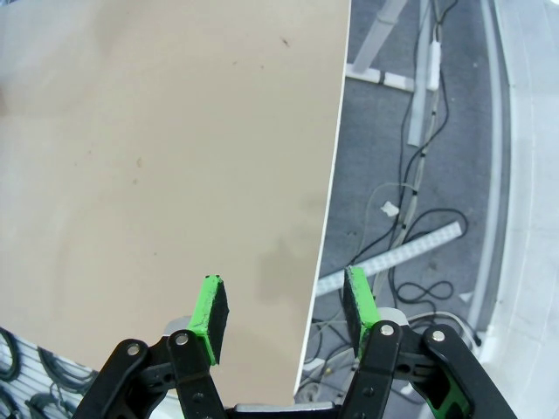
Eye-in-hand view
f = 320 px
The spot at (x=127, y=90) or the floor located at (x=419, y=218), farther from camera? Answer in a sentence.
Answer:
The floor located at (x=419, y=218) is the farther one.
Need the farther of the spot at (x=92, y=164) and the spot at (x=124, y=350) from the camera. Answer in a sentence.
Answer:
It would be the spot at (x=92, y=164).
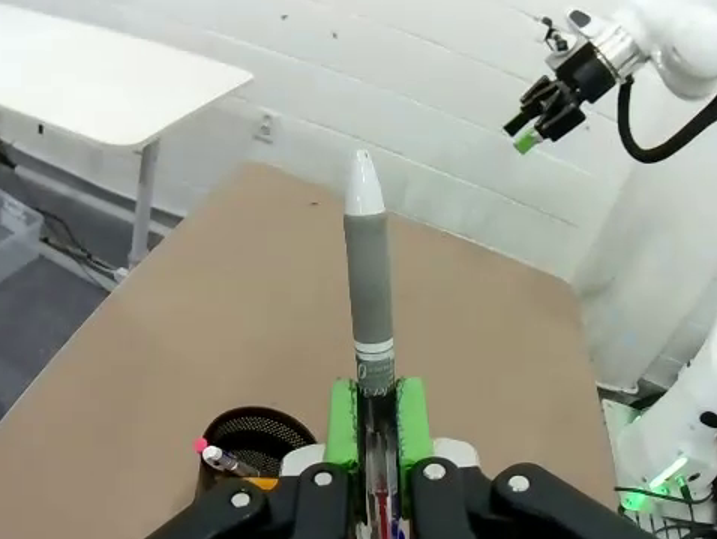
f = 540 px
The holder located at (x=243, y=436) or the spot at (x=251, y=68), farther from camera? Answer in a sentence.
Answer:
The spot at (x=251, y=68) is the farther one.
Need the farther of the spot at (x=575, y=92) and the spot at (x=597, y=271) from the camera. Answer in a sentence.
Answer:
It would be the spot at (x=597, y=271).
